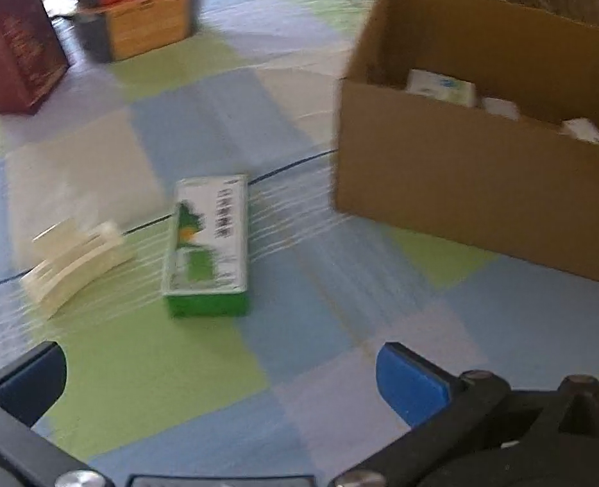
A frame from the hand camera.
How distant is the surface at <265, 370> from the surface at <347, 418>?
6.3 centimetres
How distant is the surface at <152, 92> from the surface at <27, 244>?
22.7 centimetres
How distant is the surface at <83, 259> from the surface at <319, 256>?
17.7 centimetres
